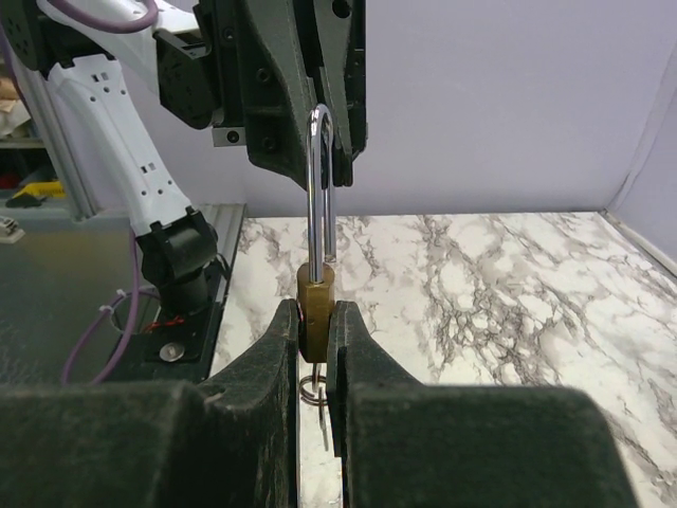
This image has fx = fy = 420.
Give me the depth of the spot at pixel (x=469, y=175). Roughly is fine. About 32 inches.
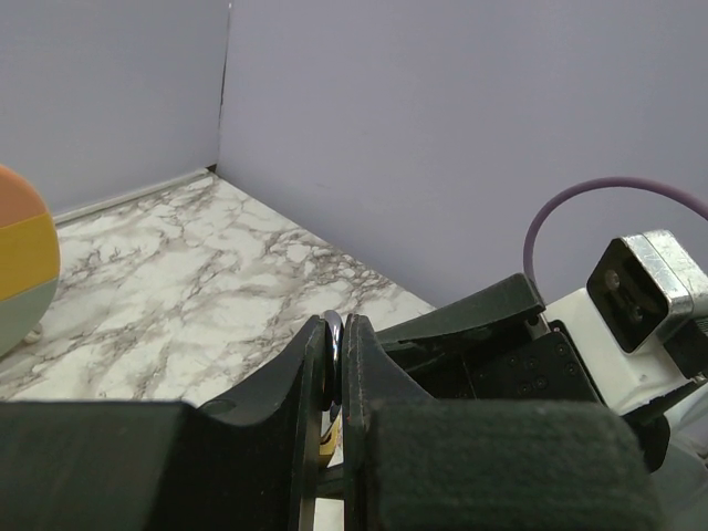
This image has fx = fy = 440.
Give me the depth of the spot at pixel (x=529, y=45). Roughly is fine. About 22 inches.
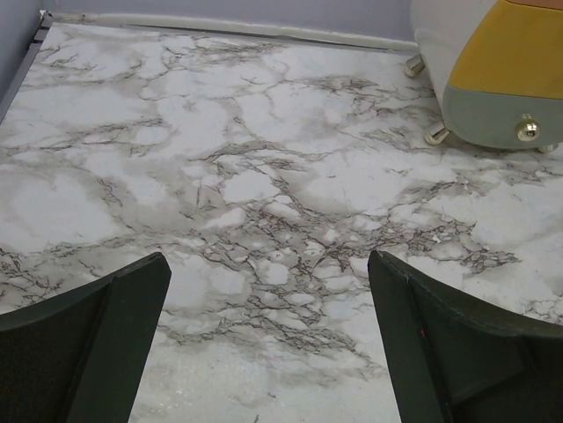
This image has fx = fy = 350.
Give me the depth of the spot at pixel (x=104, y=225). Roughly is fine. About 13 inches.
